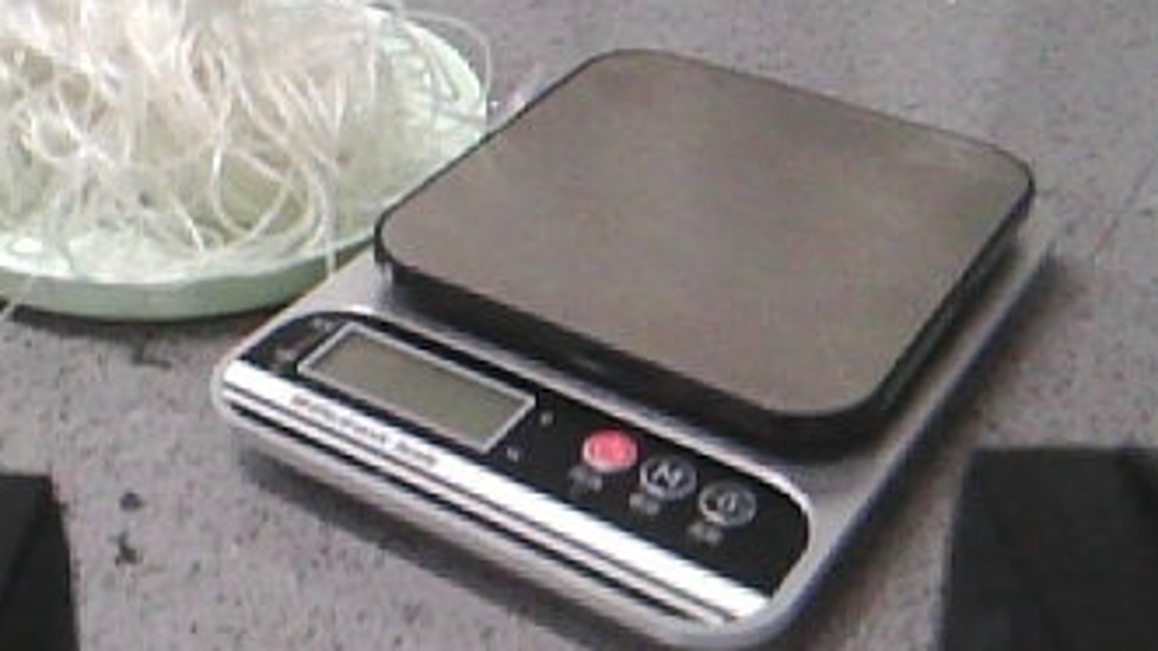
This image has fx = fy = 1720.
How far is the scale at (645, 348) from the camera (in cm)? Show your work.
True size ≈ 14.1 cm
Edges: (409, 196), (917, 439)
Size in pixels = sqrt((917 - 409)^2 + (439 - 196)^2) = 563 px
Distance from the camera = focal length * true size / size in pixels = 1720 * 14.1 / 563 = 43.1 cm
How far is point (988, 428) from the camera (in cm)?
42.9
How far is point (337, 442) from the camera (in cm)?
38.9
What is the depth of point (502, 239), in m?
0.437
